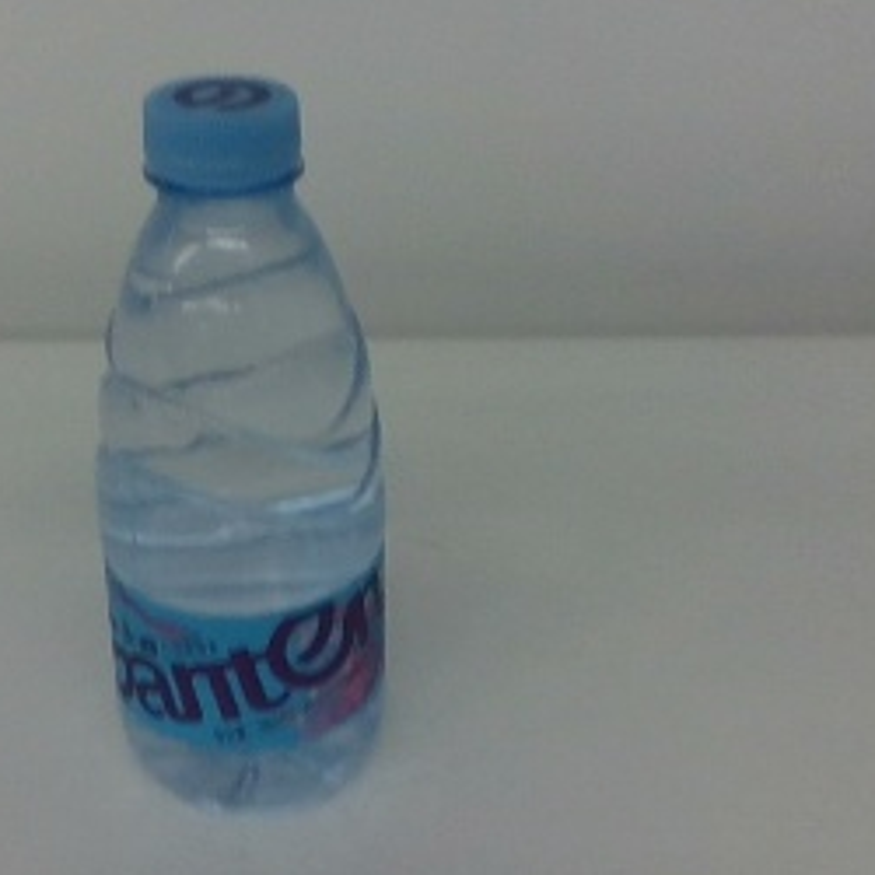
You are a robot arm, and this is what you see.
Q1. For my lab report, what is the width of the bottle? Write numbers in words.
A1. Six centimetres

